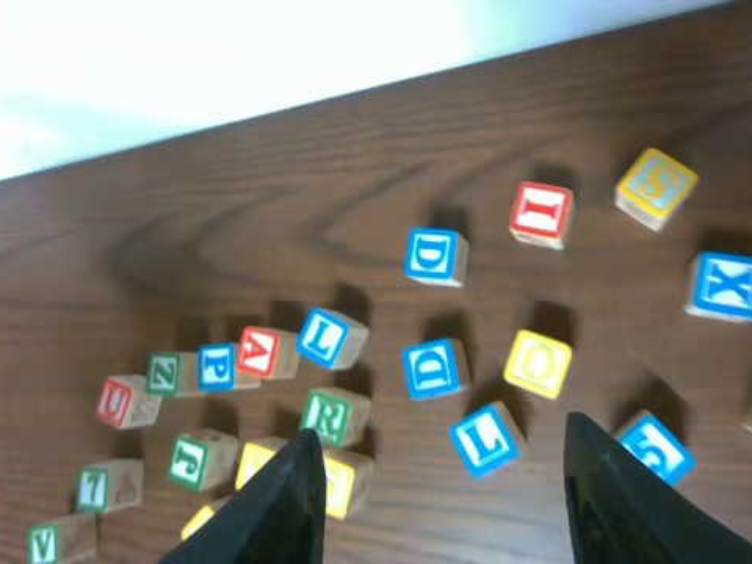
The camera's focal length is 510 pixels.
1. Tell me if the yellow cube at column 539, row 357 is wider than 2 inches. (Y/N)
N
